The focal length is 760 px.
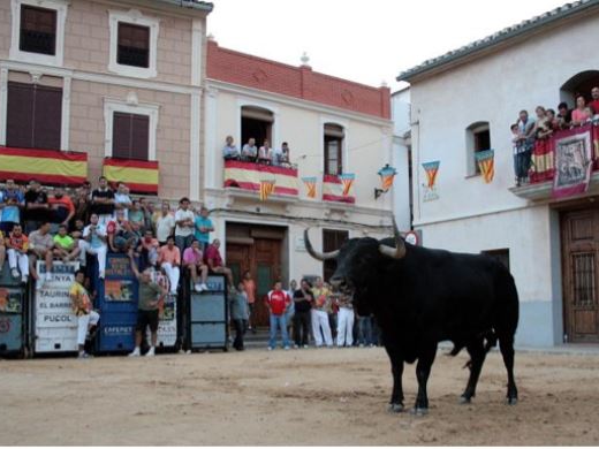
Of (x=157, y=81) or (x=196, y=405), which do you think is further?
(x=157, y=81)

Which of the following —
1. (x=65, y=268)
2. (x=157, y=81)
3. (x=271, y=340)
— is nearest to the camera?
(x=65, y=268)

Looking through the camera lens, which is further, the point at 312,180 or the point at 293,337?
the point at 312,180

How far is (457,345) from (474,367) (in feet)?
0.98

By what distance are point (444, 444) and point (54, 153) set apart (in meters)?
19.3

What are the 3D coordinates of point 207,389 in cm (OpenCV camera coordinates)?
(-117, 211, 969)

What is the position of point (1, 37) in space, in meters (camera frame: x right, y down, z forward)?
(-8.94, -5.62, 22.83)

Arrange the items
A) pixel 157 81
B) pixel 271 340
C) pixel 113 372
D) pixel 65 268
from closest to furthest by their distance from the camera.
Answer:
pixel 113 372 → pixel 65 268 → pixel 271 340 → pixel 157 81

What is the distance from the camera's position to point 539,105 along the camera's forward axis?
20068 millimetres

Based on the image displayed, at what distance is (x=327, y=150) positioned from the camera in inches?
1188

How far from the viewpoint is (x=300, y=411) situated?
24.6 feet

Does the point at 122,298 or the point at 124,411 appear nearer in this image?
the point at 124,411

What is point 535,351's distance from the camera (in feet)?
57.7

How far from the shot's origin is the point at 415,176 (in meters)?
23.9

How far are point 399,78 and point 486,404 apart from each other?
56.7 ft

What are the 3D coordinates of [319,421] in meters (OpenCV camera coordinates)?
(0.18, 1.78, 6.83)

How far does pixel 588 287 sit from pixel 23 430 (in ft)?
51.4

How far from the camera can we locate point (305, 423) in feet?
22.2

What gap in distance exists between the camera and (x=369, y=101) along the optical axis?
31496 mm

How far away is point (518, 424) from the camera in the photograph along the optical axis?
673 centimetres

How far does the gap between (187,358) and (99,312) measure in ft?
7.95

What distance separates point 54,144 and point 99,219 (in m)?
6.53

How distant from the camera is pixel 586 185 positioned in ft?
58.5
